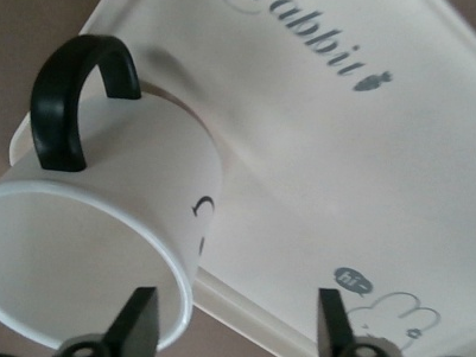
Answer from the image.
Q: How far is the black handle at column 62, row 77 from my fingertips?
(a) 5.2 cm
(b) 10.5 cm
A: b
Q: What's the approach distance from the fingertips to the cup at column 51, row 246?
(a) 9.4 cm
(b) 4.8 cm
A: b
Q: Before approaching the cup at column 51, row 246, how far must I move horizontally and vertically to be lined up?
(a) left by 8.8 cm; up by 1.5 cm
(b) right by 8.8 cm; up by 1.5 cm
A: a
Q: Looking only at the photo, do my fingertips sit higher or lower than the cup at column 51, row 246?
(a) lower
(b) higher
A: a
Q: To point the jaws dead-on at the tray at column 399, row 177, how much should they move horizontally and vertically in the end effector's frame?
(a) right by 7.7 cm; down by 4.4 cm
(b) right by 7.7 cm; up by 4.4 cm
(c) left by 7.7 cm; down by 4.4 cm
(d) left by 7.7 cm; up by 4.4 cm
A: b
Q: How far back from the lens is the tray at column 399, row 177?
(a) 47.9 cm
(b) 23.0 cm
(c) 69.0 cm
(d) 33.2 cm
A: b
